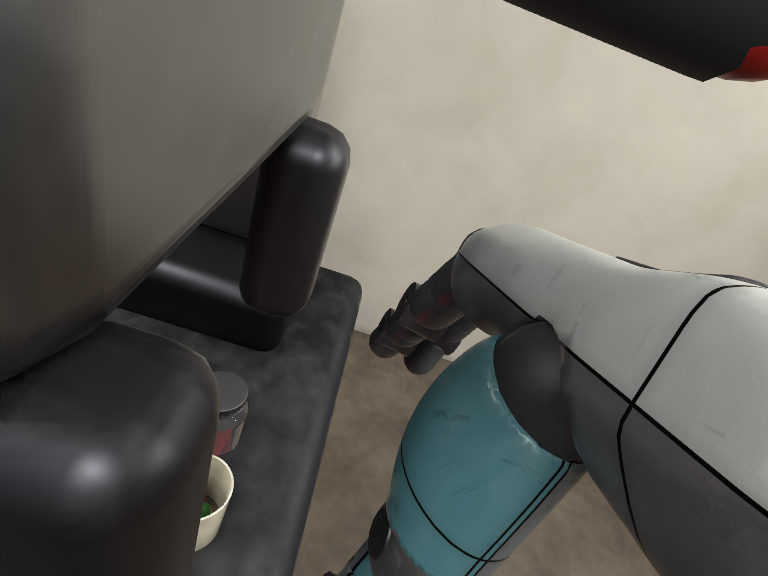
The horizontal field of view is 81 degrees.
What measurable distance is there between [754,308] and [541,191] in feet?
6.309

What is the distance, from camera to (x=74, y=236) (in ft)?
0.386

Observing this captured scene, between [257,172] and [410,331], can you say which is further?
[257,172]

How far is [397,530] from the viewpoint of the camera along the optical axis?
0.355ft

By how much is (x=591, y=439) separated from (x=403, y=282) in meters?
2.092

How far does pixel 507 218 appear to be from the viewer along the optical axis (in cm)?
193.3

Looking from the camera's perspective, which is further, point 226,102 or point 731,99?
point 731,99

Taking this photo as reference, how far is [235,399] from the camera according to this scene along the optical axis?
50.3 centimetres

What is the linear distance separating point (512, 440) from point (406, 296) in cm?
12.4

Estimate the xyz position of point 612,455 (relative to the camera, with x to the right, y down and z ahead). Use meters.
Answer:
(0.038, 0.028, 0.074)

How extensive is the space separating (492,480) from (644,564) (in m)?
2.272

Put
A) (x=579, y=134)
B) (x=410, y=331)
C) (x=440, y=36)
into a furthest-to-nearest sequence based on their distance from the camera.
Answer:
(x=579, y=134)
(x=440, y=36)
(x=410, y=331)

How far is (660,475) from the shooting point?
0.065 metres

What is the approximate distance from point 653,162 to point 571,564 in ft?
5.169

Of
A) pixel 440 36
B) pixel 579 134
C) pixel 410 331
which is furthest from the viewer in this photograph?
pixel 579 134

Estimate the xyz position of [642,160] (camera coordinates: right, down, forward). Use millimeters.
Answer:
(1005, -495, 1744)

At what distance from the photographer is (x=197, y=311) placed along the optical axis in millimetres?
644

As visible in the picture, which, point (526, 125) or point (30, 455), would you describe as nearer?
point (30, 455)

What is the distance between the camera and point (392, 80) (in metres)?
1.675

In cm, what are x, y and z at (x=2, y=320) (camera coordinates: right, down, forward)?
(-9.5, 0.8, 11.2)

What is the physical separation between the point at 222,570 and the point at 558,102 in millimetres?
1749

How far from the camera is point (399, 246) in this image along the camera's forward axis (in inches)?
81.18

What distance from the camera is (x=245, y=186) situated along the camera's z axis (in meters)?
0.648
